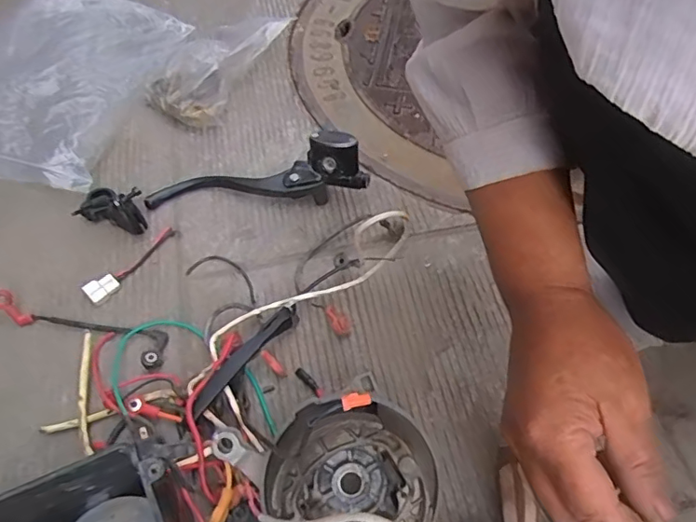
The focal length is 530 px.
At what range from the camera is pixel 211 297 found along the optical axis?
0.519m

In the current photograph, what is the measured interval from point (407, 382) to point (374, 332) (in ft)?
0.186

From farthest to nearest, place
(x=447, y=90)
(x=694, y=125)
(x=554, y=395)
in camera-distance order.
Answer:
(x=447, y=90) → (x=554, y=395) → (x=694, y=125)

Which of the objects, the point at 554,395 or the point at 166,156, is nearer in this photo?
the point at 554,395

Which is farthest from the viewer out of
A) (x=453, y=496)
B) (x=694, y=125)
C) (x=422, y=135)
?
(x=422, y=135)

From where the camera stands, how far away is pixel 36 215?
573 mm

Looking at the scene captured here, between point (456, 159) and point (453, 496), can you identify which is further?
point (453, 496)

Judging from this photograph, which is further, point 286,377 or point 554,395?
point 286,377

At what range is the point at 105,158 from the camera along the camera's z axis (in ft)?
2.031

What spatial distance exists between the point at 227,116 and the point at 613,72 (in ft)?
1.822

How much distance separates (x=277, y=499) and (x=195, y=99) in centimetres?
45.6

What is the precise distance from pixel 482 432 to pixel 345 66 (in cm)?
50.1

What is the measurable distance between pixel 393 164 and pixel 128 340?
13.32 inches

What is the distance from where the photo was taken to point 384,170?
60.4 cm

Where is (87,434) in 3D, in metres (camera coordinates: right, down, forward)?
(-0.215, 0.143, 0.438)

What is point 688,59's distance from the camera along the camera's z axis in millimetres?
149

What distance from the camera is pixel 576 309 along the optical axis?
276 mm

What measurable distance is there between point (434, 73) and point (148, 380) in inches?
13.50

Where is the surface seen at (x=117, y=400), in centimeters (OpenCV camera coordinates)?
(-19.2, 11.6, 44.4)

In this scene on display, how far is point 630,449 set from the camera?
0.253m

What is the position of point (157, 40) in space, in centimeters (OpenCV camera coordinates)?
(-25.2, -29.2, 70.4)

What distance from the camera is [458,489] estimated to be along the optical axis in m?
0.426

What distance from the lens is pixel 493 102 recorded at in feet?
0.960
